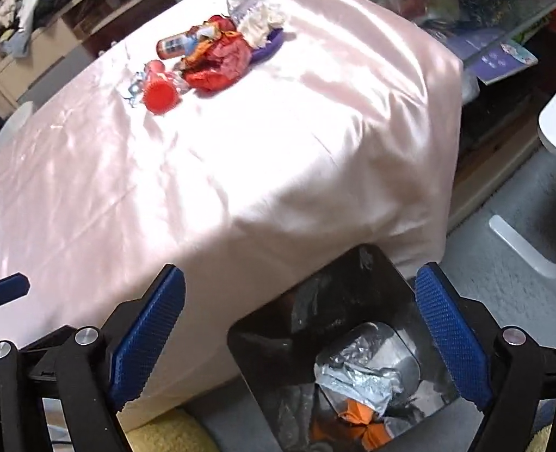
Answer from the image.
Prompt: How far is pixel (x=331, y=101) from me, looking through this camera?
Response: 239 mm.

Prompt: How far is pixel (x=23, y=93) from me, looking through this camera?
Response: 1210 mm.

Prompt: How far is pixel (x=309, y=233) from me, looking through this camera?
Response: 267 mm.

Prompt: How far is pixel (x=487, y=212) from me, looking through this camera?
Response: 525 mm.

